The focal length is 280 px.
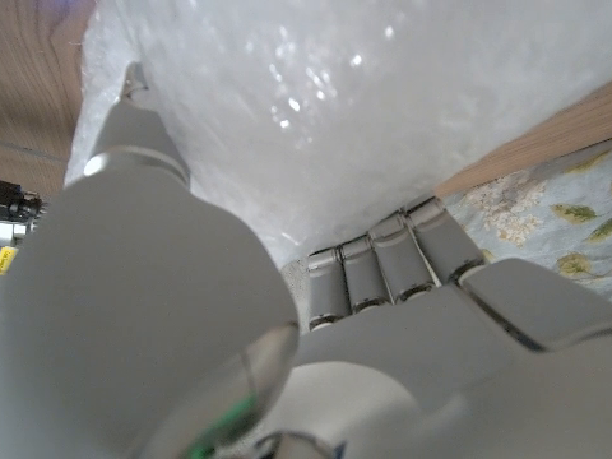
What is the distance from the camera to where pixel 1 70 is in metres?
0.378

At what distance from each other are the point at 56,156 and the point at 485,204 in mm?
762

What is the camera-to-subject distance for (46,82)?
393mm

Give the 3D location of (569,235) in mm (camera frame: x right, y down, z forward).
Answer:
(339, 7, 332)

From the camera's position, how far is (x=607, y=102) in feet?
0.946

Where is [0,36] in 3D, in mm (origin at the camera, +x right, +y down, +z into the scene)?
(-314, -184, 333)

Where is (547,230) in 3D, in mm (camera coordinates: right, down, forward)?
(329, 1, 355)

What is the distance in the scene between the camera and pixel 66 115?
17.92 inches

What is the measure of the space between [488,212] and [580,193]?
118mm

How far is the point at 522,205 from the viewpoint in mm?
395

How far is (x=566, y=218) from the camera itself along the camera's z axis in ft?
1.118

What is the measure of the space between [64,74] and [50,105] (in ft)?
0.256

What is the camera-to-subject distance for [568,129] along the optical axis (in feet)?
1.095

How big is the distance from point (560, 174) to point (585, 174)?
29mm

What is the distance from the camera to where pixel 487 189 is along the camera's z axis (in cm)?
45.3

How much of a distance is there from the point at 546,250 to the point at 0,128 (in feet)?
2.687

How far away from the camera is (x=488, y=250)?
418 mm

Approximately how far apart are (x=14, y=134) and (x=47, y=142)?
0.040m
